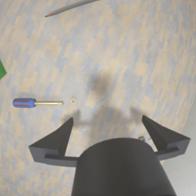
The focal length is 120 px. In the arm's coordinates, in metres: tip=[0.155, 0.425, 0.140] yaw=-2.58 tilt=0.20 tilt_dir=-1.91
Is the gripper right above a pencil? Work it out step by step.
Pencil: pixel (75, 5)
Going straight down, the gripper lands at: (97, 103)
Error right in the image ≈ -0.042 m
Error up in the image ≈ 0.208 m
Image right, in the arm's axes = (cos(yaw), sin(yaw)) = (cos(-2.58), sin(-2.58)) = (-0.846, -0.533)
Image up, in the arm's axes = (-sin(yaw), cos(yaw)) = (0.533, -0.846)
Move = error right * image right + error up * image up = -0.042 * (-0.846, -0.533) + 0.208 * (0.533, -0.846) = (0.146, -0.154) m
New position = tip + move = (0.155, 0.425) + (0.146, -0.154) = (0.301, 0.271) m
Length of the move = sqrt(0.146^2 + (-0.154)^2) = 0.212 m
Lined up (within 0.02 m)? 0.212 >= 0.02, so no
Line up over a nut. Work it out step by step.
Nut: pixel (73, 102)
Going straight down, the gripper lands at: (97, 103)
Error right in the image ≈ -0.048 m
Error up in the image ≈ 0.005 m
Image right, in the arm's axes = (cos(yaw), sin(yaw)) = (cos(-2.58), sin(-2.58)) = (-0.846, -0.533)
Image up, in the arm's axes = (-sin(yaw), cos(yaw)) = (0.533, -0.846)
Move = error right * image right + error up * image up = -0.048 * (-0.846, -0.533) + 0.005 * (0.533, -0.846) = (0.043, 0.021) m
New position = tip + move = (0.155, 0.425) + (0.043, 0.021) = (0.198, 0.446) m
Length of the move = sqrt(0.043^2 + 0.021^2) = 0.048 m
Lined up before moving (within 0.02 m)? 0.048 >= 0.02, so no
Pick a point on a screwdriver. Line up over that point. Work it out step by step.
Screwdriver: pixel (32, 103)
Going straight down, the gripper lands at: (97, 103)
Error right in the image ≈ -0.129 m
Error up in the image ≈ 0.009 m
Image right, in the arm's axes = (cos(yaw), sin(yaw)) = (cos(-2.58), sin(-2.58)) = (-0.846, -0.533)
Image up, in the arm's axes = (-sin(yaw), cos(yaw)) = (0.533, -0.846)
Move = error right * image right + error up * image up = -0.129 * (-0.846, -0.533) + 0.009 * (0.533, -0.846) = (0.114, 0.061) m
New position = tip + move = (0.155, 0.425) + (0.114, 0.061) = (0.269, 0.486) m
Length of the move = sqrt(0.114^2 + 0.061^2) = 0.129 m
Lined up before moving (within 0.02 m)? 0.129 >= 0.02, so no
